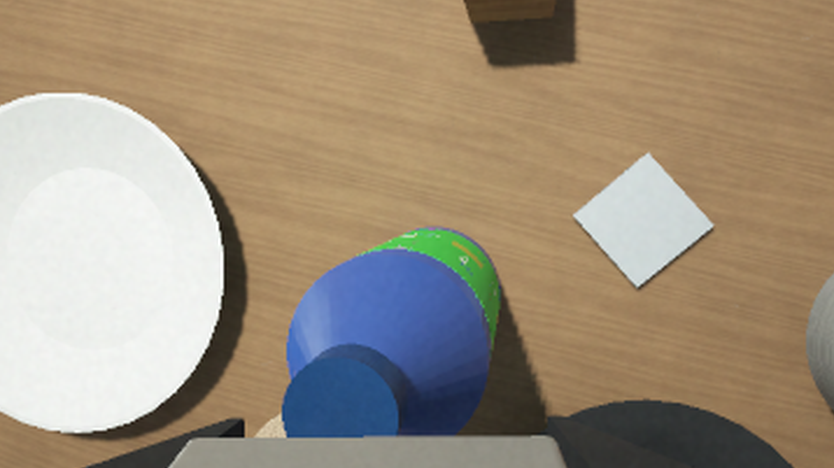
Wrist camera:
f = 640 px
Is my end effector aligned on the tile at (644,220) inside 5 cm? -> No
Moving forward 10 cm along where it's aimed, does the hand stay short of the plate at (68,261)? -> Yes
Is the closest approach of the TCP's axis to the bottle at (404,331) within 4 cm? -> Yes
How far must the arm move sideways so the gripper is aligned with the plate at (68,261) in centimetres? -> Left: 19.6 cm
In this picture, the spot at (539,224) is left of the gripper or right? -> Right
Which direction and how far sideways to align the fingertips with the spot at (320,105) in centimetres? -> Left: 5.0 cm
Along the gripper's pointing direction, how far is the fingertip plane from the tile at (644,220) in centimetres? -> Around 15.3 cm
